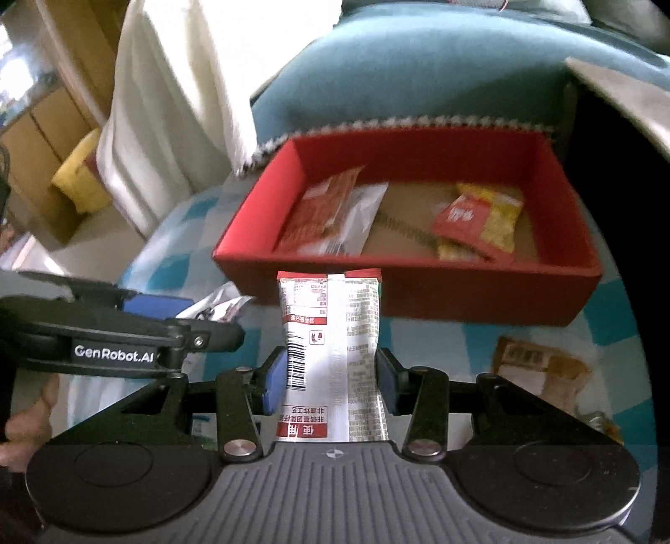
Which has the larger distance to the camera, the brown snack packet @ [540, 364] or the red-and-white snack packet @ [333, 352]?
The brown snack packet.
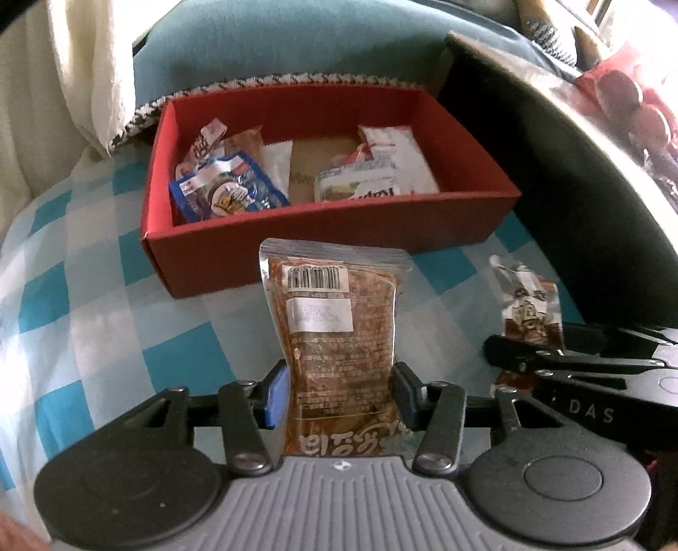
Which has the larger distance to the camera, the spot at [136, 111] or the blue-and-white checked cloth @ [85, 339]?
The spot at [136, 111].
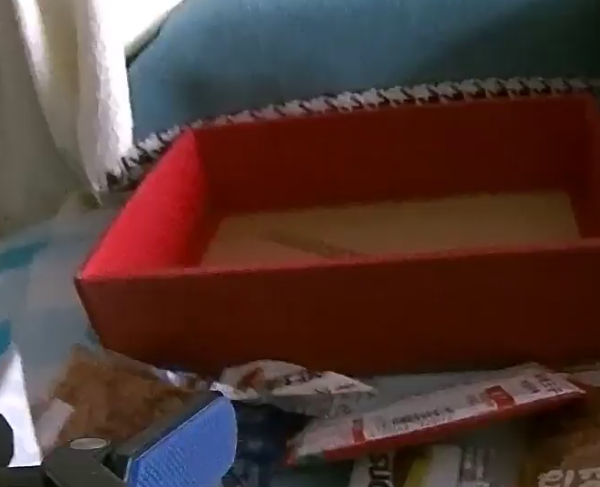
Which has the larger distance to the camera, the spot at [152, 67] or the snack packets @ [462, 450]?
The spot at [152, 67].
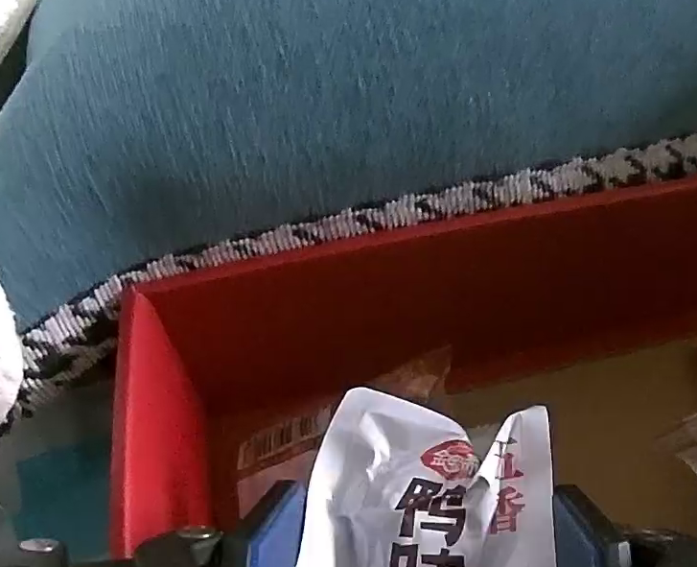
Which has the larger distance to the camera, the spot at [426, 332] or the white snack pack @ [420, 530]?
The spot at [426, 332].
